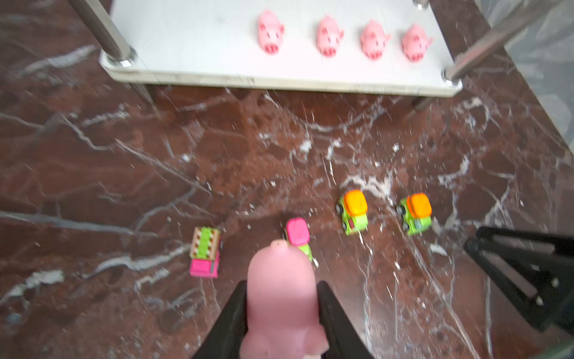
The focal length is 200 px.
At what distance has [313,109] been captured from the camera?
337mm

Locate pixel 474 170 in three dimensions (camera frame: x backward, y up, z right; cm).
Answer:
(-35.6, 1.4, 33.4)

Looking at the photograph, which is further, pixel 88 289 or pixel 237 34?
pixel 237 34

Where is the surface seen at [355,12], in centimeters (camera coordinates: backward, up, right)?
(-33.1, 25.6, 11.5)

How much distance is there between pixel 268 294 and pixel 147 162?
264 millimetres

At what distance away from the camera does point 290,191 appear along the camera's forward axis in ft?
0.943

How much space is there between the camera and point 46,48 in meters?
0.291

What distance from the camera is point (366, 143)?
33.5 centimetres

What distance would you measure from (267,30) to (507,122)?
1.657 ft

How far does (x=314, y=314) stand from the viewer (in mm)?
83

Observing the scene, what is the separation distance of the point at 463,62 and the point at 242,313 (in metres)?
0.405

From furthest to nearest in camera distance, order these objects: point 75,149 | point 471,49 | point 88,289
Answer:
point 471,49
point 75,149
point 88,289

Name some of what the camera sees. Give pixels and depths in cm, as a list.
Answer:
- shelf (186,37): 25.6 cm

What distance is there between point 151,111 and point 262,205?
0.670ft

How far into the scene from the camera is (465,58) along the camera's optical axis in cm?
28.9

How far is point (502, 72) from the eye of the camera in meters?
0.456

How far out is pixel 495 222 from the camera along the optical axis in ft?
1.085

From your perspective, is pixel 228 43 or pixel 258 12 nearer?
pixel 228 43
